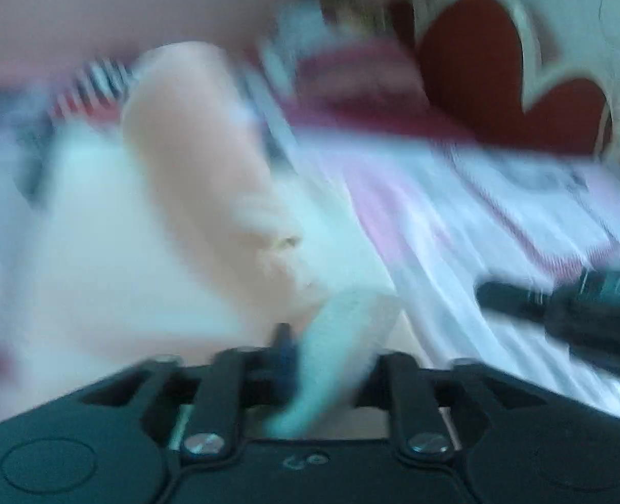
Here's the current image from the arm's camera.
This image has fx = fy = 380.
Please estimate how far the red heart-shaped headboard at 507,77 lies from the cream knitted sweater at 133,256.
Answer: Approximately 1.32 m
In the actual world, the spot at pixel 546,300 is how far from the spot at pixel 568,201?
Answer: Approximately 0.43 m
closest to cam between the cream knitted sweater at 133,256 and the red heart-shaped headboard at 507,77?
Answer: The cream knitted sweater
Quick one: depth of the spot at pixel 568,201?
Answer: Approximately 0.46 m
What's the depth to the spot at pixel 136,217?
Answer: Approximately 0.26 m
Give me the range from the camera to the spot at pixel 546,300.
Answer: Approximately 0.14 m
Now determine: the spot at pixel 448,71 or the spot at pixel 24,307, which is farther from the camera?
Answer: The spot at pixel 448,71
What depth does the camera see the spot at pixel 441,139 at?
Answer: Approximately 1.19 m
